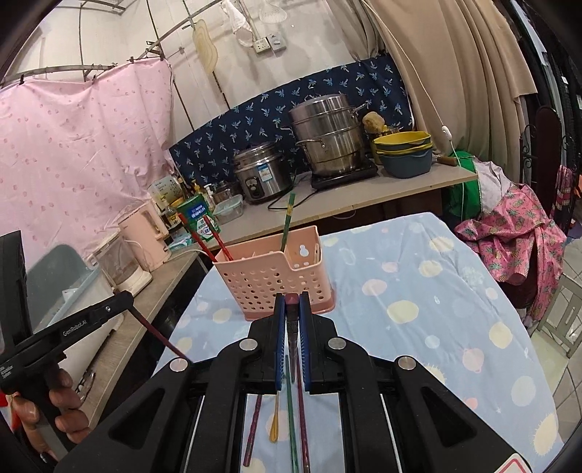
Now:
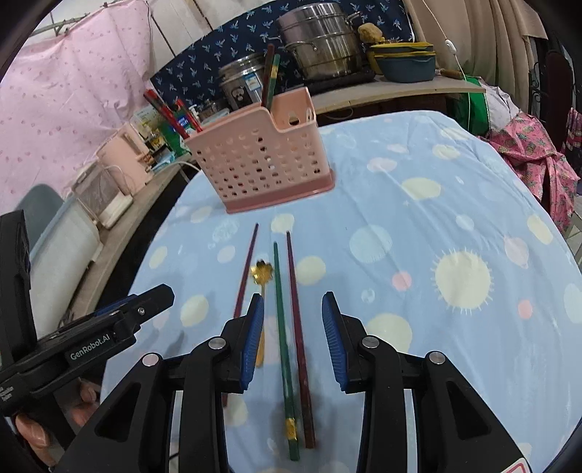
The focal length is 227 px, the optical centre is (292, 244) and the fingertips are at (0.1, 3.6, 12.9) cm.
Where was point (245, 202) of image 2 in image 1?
[262, 315]
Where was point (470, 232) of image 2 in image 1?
[435, 350]
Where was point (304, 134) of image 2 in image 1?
[312, 272]
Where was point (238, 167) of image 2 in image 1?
[257, 291]
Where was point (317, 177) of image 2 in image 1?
[320, 302]
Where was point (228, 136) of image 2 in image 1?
[252, 268]
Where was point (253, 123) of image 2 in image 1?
[272, 262]
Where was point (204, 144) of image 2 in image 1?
[231, 270]
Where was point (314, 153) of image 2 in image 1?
[319, 285]
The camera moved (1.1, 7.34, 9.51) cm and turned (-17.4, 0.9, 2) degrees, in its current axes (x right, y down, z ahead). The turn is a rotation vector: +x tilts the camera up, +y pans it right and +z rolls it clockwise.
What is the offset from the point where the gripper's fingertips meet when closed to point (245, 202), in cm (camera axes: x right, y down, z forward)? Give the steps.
In image 1: (262, 315)
Lens distortion: too large to triangulate
Estimated depth ≈ 35.0 cm
Right of the camera ≈ -7.4 cm
Down from the camera ≈ -6.8 cm
Offset = (right, down, depth) − fingertips = (-7.4, -6.8, 35.0) − (0.1, 3.6, 12.9) = (-7.5, -10.4, 22.1) cm
Is that point where the fingertips would close? no
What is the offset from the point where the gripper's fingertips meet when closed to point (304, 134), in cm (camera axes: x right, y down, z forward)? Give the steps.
In image 1: (312, 272)
Lens distortion: too large to triangulate
Estimated depth ≈ 26.4 cm
Right of the camera ≈ 1.5 cm
Down from the camera ≈ -14.1 cm
Offset = (right, down, depth) − fingertips = (1.5, -14.1, 26.4) − (0.1, 3.6, 12.9) = (1.4, -17.7, 13.5) cm
Is that point where the fingertips would close? no
